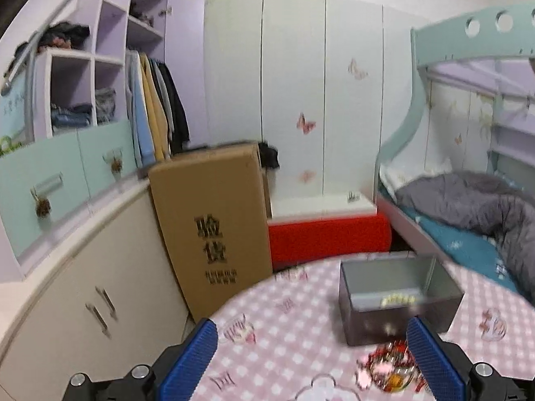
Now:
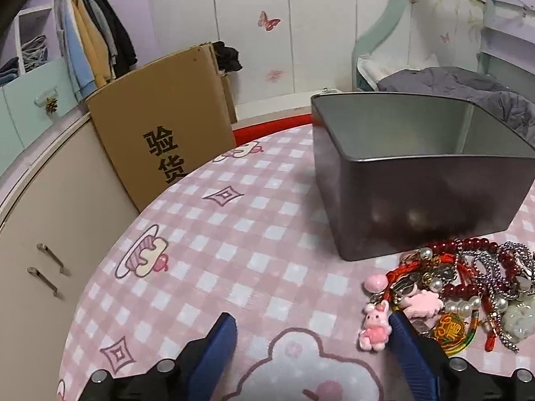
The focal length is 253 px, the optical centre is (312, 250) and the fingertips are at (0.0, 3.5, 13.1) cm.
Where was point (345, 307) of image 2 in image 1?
[348, 367]
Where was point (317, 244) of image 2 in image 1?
[336, 337]
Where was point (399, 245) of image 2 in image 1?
[378, 340]
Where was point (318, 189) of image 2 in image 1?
[339, 308]
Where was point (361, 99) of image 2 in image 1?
[369, 265]
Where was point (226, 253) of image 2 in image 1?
[290, 338]
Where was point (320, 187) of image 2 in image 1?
[340, 307]
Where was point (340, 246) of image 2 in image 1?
[348, 339]
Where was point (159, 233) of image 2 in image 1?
[247, 320]
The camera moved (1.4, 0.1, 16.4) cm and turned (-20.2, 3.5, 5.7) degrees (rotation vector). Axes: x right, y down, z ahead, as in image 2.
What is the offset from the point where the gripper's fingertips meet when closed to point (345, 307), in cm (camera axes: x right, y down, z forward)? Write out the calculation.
Match in image 1: (348, 367)
Lens distortion: too large to triangulate
Depth by eye ≈ 12.8 cm
Right of the camera = (x - centre x) * depth / focal length = (345 - 312) * 12.8 / 253 = 1.7 cm
Down from the camera = (y - centre y) * depth / focal length = (307 - 250) * 12.8 / 253 = 2.9 cm
Offset = (right, down, depth) - fingertips = (1.7, 2.9, 12.8) - (0.0, 3.5, 13.1) = (1.7, -0.6, -0.3) cm
Between the fingers? yes
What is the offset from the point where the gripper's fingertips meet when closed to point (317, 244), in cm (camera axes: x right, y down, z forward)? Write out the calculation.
Match in image 1: (336, 337)
Lens distortion: small
Corrected for the turn = (336, 337) rotated by (20.2, -3.5, -5.7) degrees = (323, 243)
Parallax in x = 323 - 317 = 6 px, too small to triangulate
Depth by eye ≈ 15.5 cm
Right of the camera = (x - centre x) * depth / focal length = (317 - 312) * 15.5 / 253 = 0.3 cm
Down from the camera = (y - centre y) * depth / focal length = (244 - 250) * 15.5 / 253 = -0.4 cm
Offset = (right, down, depth) - fingertips = (0.3, -0.4, 15.5) - (0.0, 3.5, 13.1) = (0.3, -3.9, 2.4) cm
Between the fingers? no
